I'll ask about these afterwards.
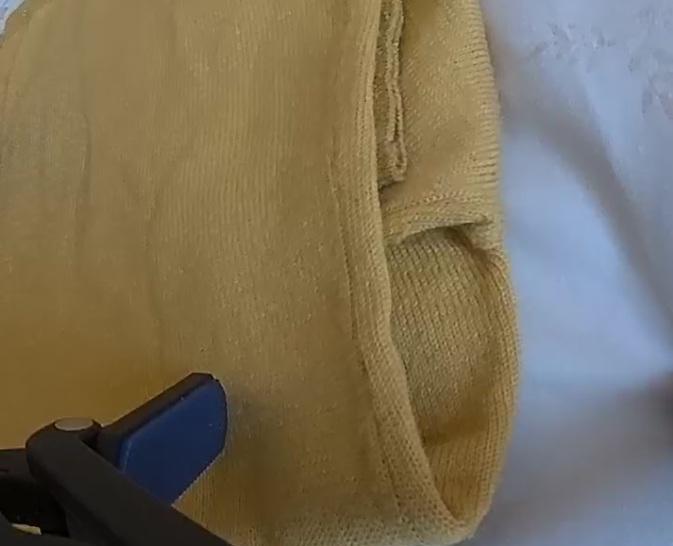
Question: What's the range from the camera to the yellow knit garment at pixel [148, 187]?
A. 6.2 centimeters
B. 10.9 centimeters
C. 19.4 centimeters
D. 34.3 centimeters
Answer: C

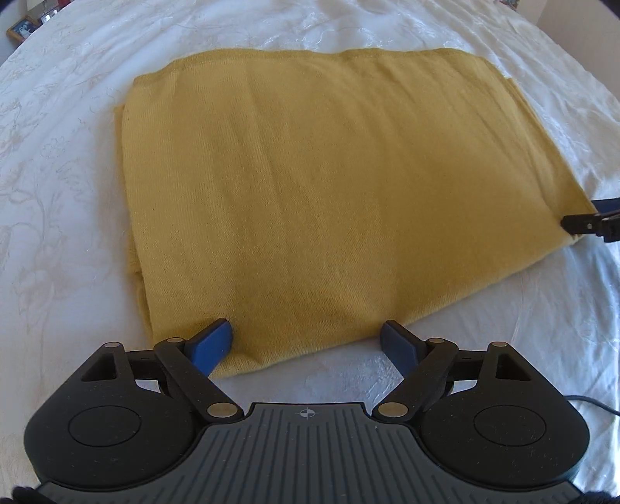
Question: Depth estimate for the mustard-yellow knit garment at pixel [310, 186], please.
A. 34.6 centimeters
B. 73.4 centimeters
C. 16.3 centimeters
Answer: C

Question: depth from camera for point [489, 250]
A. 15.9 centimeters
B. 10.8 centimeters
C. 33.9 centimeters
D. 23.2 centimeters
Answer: A

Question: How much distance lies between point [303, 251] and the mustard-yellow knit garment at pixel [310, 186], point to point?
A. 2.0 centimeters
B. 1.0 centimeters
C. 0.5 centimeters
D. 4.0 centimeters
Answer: D

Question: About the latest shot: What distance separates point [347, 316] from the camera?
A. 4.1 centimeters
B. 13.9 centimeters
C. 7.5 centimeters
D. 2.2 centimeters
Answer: B

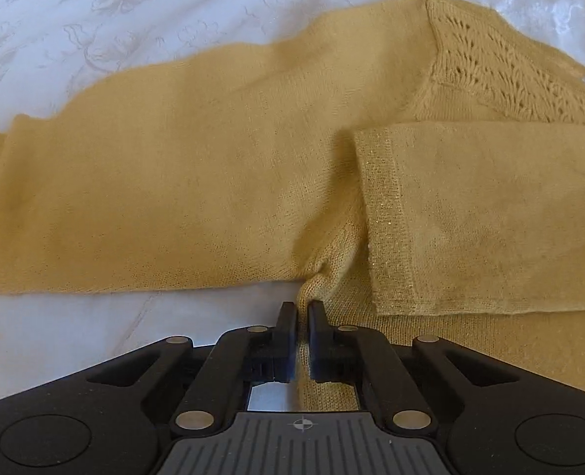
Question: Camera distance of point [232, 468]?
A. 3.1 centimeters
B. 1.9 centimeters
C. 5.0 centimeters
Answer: C

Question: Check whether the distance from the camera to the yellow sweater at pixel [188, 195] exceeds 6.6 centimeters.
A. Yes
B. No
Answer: A

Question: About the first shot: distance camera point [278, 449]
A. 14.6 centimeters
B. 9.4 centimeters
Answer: A

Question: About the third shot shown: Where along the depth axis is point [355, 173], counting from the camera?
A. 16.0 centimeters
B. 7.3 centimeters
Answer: A

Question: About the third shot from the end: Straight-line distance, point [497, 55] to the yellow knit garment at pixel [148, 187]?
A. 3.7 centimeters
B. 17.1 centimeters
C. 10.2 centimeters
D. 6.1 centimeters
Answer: C

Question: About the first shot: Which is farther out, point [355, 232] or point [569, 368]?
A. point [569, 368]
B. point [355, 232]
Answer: B

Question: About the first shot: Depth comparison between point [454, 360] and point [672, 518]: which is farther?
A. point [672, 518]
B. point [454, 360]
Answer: B

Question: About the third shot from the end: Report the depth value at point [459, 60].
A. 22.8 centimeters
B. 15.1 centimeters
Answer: B

